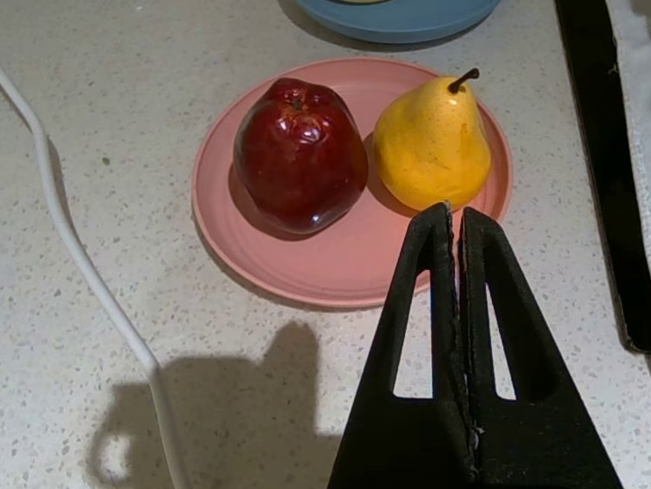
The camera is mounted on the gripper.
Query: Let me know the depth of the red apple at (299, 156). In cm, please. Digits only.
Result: 30.1
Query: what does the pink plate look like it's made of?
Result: probably plastic
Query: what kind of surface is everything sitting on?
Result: it's a light, speckled countertop.
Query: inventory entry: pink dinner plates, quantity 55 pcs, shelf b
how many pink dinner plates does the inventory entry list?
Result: 55 pcs
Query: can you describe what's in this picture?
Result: a black gripper reaches toward a pink plate holding a red apple and a yellow pear, with a white cable to the left and part of a blue dish at the top.
